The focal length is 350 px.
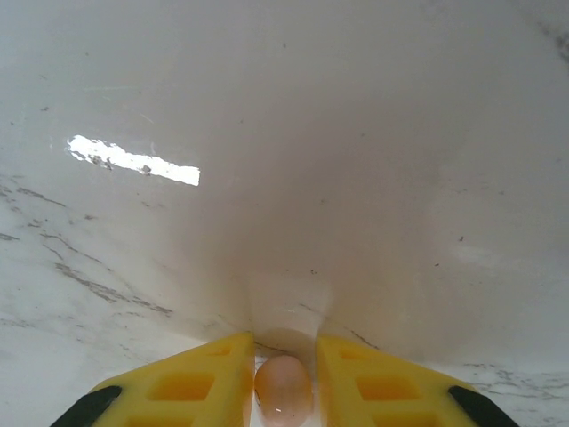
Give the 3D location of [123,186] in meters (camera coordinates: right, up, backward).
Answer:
(-0.032, 0.006, -0.070)

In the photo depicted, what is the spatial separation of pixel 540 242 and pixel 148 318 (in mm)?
92

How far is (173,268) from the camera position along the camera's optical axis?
81 mm

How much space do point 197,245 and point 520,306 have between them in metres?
0.073

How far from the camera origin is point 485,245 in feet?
0.230

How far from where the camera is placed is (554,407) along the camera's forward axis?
0.097 m

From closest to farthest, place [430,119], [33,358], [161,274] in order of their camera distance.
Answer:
[430,119] → [161,274] → [33,358]

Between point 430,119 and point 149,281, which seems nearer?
point 430,119

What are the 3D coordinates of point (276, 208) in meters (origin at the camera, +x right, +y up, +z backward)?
(-0.002, 0.002, -0.070)

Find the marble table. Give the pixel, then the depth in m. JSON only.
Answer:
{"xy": [267, 178], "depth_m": 0.066}

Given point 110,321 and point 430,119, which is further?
point 110,321

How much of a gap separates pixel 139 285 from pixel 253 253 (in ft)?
0.103

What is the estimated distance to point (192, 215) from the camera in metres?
0.073

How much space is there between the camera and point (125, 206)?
73 millimetres

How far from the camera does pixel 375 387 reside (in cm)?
7.1

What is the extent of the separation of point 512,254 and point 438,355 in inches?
1.34

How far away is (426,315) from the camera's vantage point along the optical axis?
0.082 meters

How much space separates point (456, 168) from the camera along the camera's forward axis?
62 millimetres
